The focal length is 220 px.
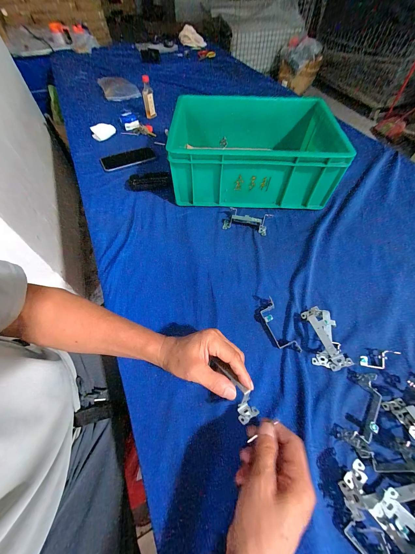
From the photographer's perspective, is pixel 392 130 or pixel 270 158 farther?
pixel 392 130

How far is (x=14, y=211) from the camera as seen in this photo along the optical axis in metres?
0.838

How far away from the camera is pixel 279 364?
36.1 cm

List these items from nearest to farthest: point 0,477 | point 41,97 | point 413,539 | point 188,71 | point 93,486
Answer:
point 0,477 < point 413,539 < point 93,486 < point 41,97 < point 188,71

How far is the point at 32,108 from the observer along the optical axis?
1.131m

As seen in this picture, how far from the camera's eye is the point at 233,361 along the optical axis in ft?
0.941

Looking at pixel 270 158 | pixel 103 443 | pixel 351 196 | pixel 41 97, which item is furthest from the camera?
pixel 41 97

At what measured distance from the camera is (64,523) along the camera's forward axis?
0.982 feet

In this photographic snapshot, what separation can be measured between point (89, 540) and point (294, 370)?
1.220ft

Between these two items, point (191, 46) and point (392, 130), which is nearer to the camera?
point (191, 46)

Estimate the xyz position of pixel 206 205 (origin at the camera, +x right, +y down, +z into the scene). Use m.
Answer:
(-0.004, -0.187, 0.570)

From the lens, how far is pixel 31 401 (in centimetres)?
27.2

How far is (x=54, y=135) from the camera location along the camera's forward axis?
47.80 inches

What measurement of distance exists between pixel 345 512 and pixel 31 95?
1.844 metres

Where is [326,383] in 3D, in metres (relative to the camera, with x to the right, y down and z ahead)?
(0.189, 0.168, 0.344)

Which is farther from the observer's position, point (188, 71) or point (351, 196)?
point (188, 71)

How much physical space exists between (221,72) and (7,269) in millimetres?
1830

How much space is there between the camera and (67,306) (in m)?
0.318

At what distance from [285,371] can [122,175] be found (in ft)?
2.113

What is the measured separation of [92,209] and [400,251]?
2.442ft

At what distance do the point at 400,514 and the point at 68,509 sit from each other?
0.430m

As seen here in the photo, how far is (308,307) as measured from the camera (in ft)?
1.354

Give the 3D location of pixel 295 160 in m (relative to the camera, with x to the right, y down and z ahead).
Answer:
(0.187, -0.249, 0.463)
